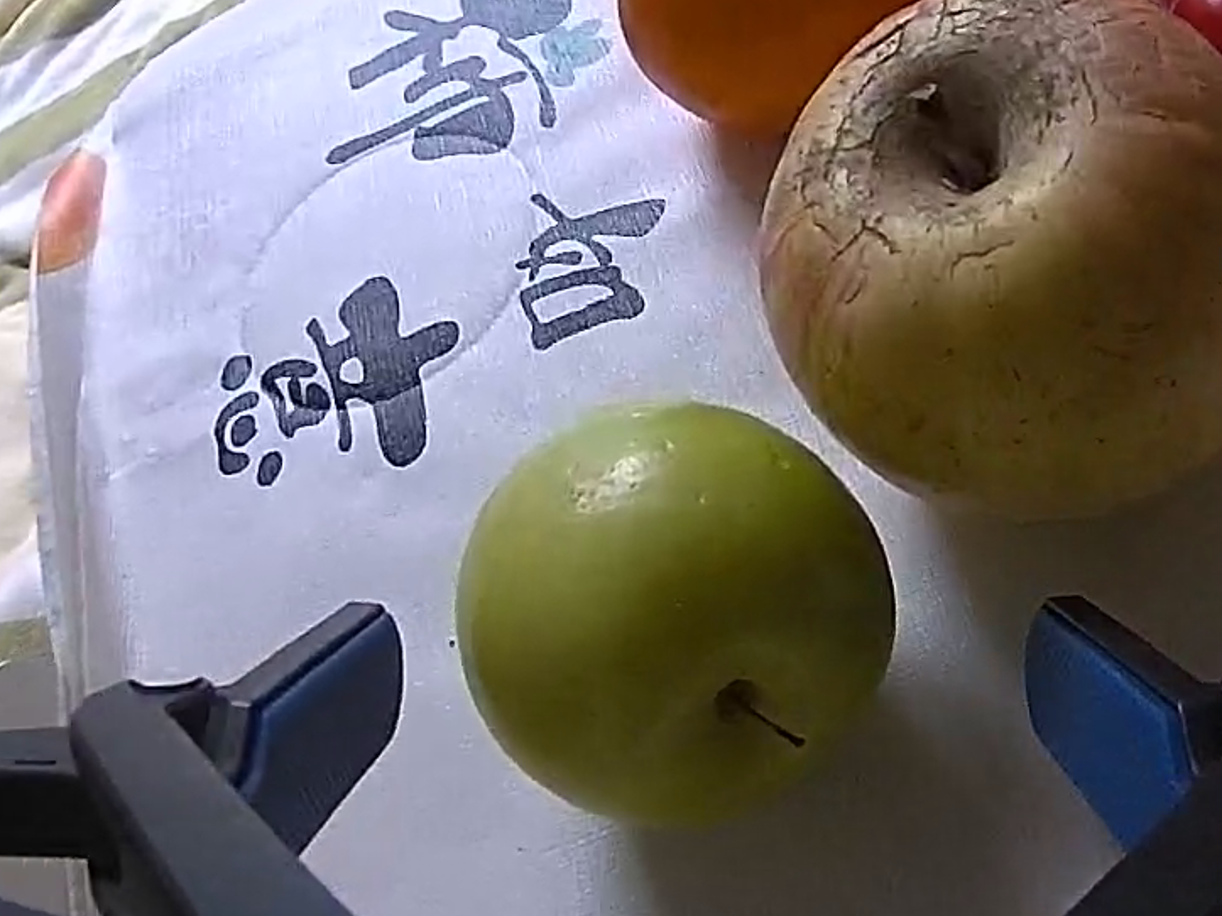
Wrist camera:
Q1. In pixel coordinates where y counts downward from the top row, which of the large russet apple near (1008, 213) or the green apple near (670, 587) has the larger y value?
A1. the green apple

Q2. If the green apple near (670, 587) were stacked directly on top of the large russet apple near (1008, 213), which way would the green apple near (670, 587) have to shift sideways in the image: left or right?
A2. right

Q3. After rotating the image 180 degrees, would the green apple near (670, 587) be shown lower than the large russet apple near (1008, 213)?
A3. no

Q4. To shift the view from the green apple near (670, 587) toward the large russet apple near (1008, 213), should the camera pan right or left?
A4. right

